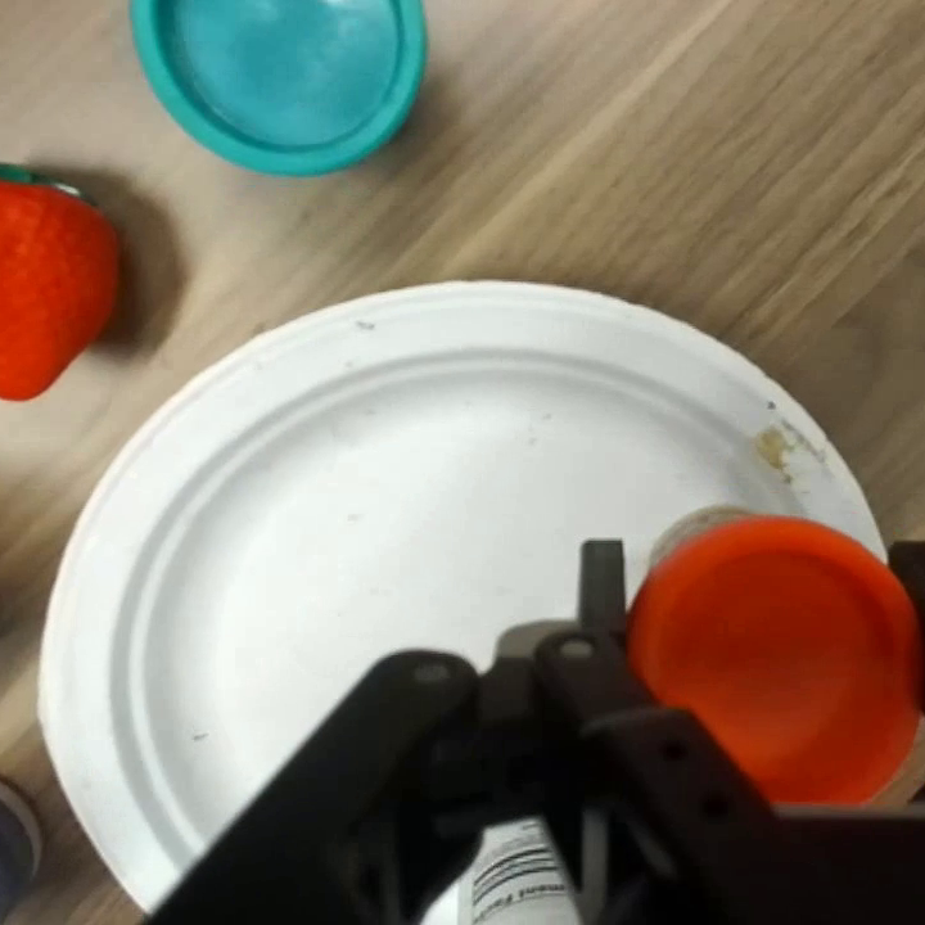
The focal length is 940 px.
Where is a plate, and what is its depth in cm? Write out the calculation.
Pixel: (366, 514)
Edges: (38, 702), (749, 361)
Size in pixels = √((749 − 38)² + (702 − 361)²) = 789 px
Actual size ≈ 19.2 cm
Distance = focal length × actual size ÷ size in pixels = 940 × 19.2 ÷ 789 = 22.9 cm
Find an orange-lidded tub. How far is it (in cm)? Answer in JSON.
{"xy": [777, 662], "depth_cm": 15.2}
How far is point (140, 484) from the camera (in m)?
0.218
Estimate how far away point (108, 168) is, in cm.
22.0
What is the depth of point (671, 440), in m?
0.236
